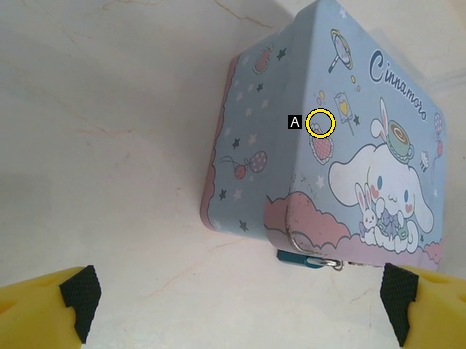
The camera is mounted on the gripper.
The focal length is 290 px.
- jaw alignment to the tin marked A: 0.038 m to the right; 0.034 m up.
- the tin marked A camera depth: 0.133 m.
